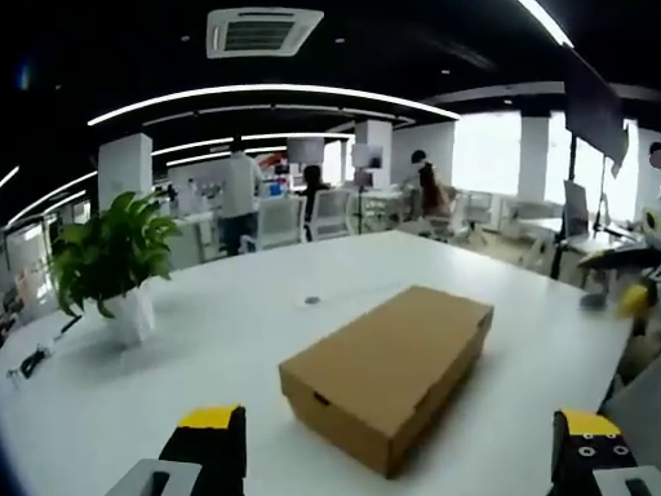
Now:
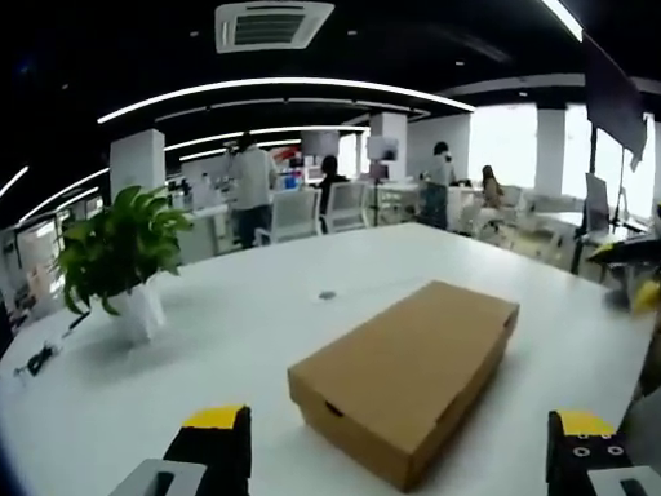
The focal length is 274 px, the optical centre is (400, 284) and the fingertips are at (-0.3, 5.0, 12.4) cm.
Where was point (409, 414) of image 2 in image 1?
[389, 400]
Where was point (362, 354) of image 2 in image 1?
[345, 351]
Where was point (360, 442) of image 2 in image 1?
[345, 429]
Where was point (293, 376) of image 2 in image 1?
[284, 371]
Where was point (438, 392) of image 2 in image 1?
[416, 382]
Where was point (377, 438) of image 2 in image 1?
[359, 421]
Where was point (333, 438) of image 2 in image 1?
[324, 431]
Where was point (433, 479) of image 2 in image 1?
[413, 465]
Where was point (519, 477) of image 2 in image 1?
[498, 466]
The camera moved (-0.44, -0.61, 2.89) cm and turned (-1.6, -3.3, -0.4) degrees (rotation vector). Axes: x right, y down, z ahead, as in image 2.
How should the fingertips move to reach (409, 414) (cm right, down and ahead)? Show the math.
In image 1: (389, 400)
Lens distortion: small
With the camera's turn undone = (389, 400) rotated by (1.6, 3.3, 0.4) degrees = (404, 391)
Parallax in y = 391 - 414 = -23 px
Pixels from centre = 391 - 284 = 107 px
Depth = (focal length × move down - pixels from centre × move ahead) / parallax = (274 × (-0.61) - 107 × 2.89) / (-23) = (-167.14 - 309.23) / (-23) = -476.37 / (-23) = 20.7 cm
Right of the camera ≈ 0.8 cm
Down from the camera ≈ 10.6 cm
Offset = (right, down, depth) - fingertips = (0.8, 10.6, 20.7) - (-0.3, 5.0, 12.4) = (1.1, 5.6, 8.3) cm
Is that point where the fingertips would close? no
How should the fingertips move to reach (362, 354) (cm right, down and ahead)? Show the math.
In image 1: (345, 351)
Lens distortion: small
With the camera's turn undone = (345, 351) rotated by (1.6, 3.3, 0.4) degrees = (361, 342)
Parallax in y = 342 - 354 = -12 px
Pixels from centre = 342 - 284 = 58 px
Depth = (focal length × move down - pixels from centre × move ahead) / parallax = (274 × (-0.61) - 58 × 2.89) / (-12) = (-167.14 - 167.62) / (-12) = -334.76 / (-12) = 27.9 cm
Right of the camera ≈ -4.0 cm
Down from the camera ≈ 7.3 cm
Offset = (right, down, depth) - fingertips = (-4.0, 7.3, 27.9) - (-0.3, 5.0, 12.4) = (-3.7, 2.3, 15.5) cm
Is that point where the fingertips would close? no
